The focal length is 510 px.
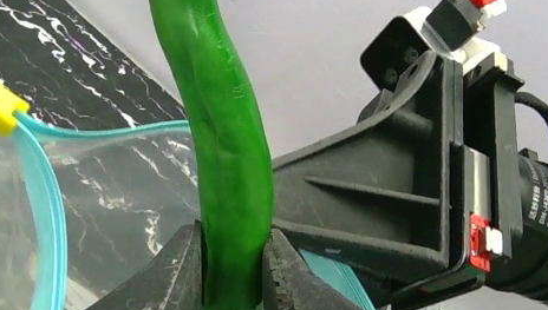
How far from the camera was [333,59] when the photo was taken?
69.1 centimetres

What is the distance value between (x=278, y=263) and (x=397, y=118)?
10.6 cm

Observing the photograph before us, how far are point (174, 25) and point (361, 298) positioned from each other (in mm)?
117

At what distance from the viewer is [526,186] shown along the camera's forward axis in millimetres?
202

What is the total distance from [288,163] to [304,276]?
0.258 ft

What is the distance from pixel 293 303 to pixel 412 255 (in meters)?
0.087

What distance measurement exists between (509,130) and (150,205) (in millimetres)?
429

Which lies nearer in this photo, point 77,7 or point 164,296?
point 164,296

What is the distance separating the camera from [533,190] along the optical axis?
0.203m

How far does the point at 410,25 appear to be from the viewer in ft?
0.859

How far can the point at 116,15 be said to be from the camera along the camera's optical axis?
0.783m

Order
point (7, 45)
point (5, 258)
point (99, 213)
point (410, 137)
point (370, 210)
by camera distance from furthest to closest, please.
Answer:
1. point (7, 45)
2. point (99, 213)
3. point (410, 137)
4. point (370, 210)
5. point (5, 258)

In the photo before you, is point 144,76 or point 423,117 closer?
point 423,117

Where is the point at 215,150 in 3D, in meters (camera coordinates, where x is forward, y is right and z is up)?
(0.121, -0.014, 0.001)

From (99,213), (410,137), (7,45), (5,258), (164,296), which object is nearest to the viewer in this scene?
(164,296)

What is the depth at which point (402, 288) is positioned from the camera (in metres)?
0.189

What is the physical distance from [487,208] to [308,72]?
0.543 meters

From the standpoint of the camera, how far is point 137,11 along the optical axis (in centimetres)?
76.9

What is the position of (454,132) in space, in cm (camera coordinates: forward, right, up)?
(20.2, 6.9, 0.8)

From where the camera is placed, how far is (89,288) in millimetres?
440

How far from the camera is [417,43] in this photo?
0.262 meters

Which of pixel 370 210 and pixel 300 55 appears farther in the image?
pixel 300 55

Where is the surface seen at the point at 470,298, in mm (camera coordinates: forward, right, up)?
(775, 294, -217)
